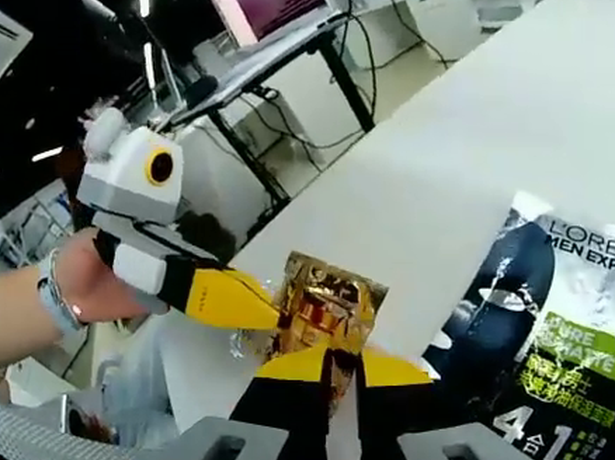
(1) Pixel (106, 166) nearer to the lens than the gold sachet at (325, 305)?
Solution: No
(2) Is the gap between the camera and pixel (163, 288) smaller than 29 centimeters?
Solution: Yes
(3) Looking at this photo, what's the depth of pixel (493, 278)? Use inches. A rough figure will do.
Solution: I'd estimate 5 inches.
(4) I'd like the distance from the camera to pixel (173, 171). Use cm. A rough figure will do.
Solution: Approximately 20 centimeters.
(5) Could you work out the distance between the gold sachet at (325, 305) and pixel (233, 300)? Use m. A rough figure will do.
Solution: roughly 0.05 meters
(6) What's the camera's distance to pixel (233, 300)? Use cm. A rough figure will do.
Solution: Its depth is about 15 centimeters.
